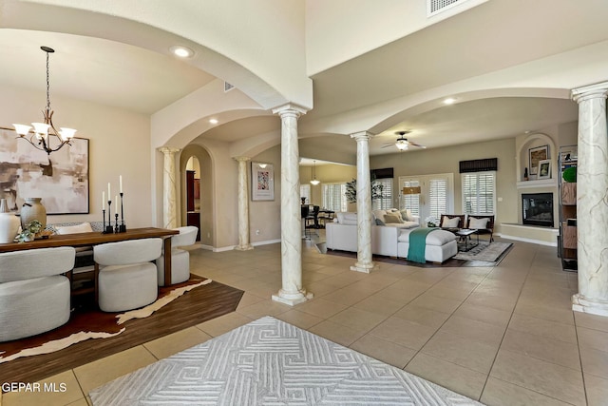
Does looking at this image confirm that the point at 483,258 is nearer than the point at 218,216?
Yes

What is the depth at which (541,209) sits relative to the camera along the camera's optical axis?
775 centimetres

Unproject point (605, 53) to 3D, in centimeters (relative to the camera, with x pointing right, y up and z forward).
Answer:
(314, 155, 285)

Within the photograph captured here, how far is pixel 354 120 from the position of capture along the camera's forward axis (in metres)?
4.93

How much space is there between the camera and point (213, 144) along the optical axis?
23.2 ft

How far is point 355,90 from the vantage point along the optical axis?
401 centimetres

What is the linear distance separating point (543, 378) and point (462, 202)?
874 cm

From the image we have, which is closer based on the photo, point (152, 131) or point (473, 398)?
point (473, 398)

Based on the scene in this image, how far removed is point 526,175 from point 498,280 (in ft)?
18.9

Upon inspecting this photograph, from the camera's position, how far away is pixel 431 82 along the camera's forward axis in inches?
146

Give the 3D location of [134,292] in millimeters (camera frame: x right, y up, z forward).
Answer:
(-2001, -1054, 3238)

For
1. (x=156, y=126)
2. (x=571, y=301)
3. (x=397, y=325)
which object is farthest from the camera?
(x=156, y=126)

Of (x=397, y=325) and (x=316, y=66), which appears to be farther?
(x=316, y=66)

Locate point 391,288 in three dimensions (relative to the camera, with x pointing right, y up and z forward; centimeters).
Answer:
(126, -122, 392)

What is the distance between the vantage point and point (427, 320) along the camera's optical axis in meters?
2.84

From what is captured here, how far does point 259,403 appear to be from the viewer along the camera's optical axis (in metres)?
1.71

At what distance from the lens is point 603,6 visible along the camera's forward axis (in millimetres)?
2314

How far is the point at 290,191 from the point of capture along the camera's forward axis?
3.52 metres

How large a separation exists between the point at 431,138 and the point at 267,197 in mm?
5381

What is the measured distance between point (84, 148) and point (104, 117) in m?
0.71

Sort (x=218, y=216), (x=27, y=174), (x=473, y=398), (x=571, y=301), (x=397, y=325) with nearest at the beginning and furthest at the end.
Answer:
(x=473, y=398), (x=397, y=325), (x=571, y=301), (x=27, y=174), (x=218, y=216)

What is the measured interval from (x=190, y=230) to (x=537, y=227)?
28.6ft

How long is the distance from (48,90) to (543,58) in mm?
7057
